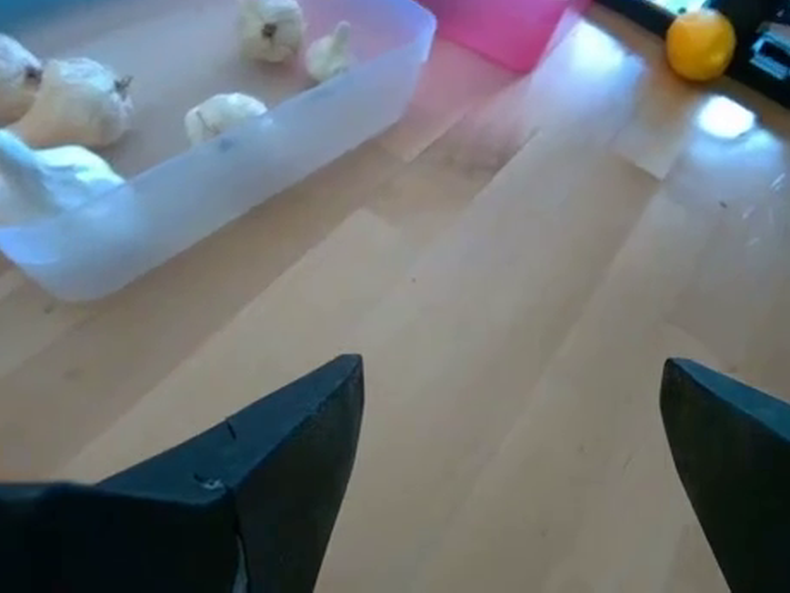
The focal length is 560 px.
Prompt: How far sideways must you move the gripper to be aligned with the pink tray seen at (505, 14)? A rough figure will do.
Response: 30 mm to the right

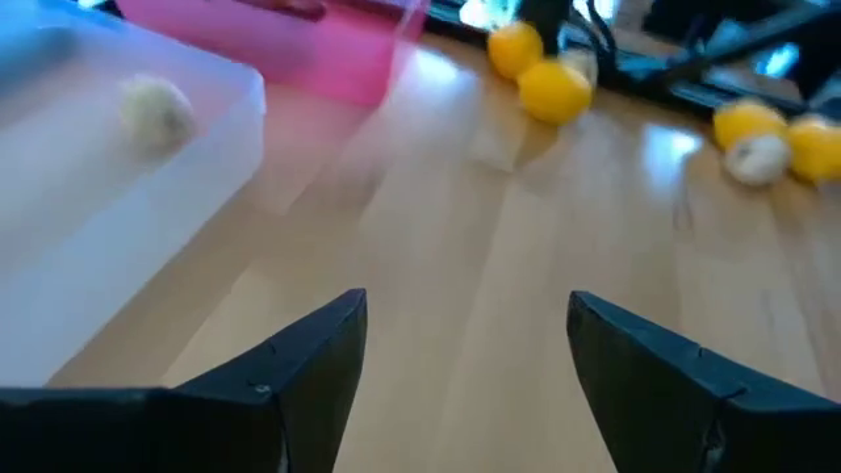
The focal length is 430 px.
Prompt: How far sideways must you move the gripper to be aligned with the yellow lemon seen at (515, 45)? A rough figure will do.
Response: 79 mm to the right

